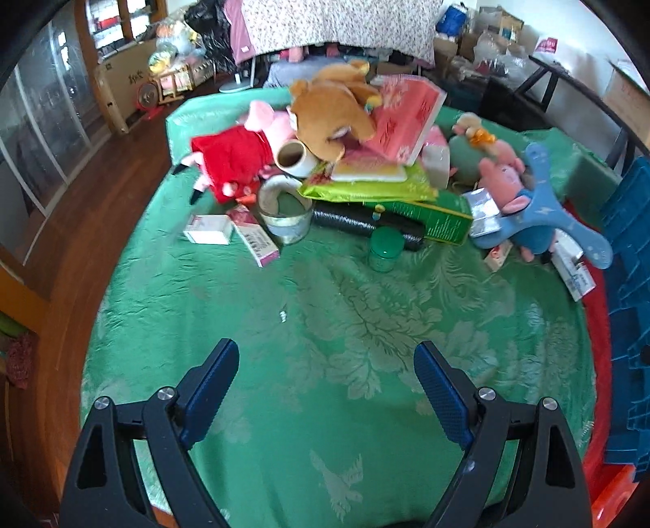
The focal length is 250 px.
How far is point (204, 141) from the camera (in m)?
0.327
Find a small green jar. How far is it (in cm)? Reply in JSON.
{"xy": [386, 241], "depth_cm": 29.4}
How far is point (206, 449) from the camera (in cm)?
20.8
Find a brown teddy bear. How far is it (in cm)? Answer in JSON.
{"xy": [328, 107], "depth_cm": 26.2}
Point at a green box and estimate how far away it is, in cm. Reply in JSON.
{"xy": [447, 219], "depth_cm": 31.2}
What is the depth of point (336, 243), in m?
0.340
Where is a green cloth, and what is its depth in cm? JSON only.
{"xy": [326, 431], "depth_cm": 22.3}
